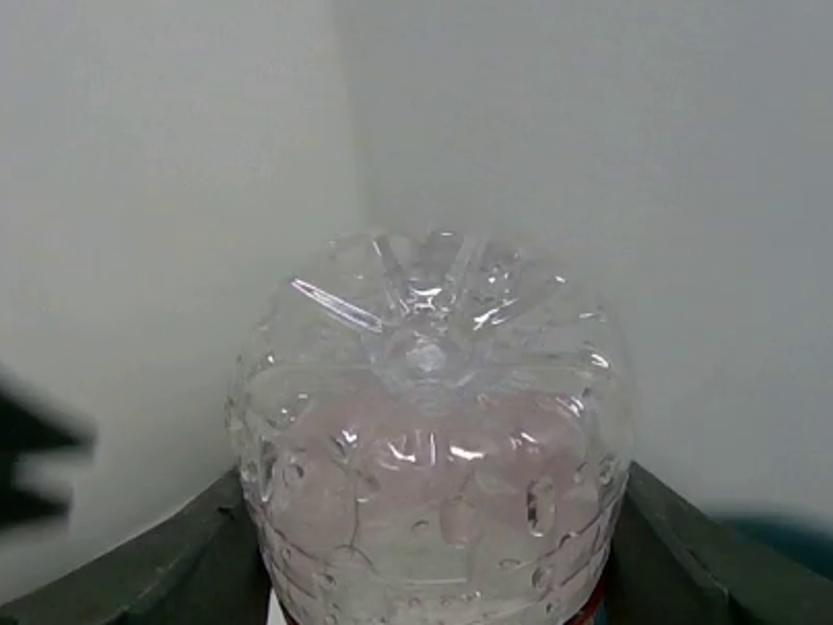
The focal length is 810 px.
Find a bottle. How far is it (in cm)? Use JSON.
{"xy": [429, 450], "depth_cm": 10.4}
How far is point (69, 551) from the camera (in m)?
0.917
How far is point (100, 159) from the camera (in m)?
0.758
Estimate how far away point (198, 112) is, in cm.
80.1
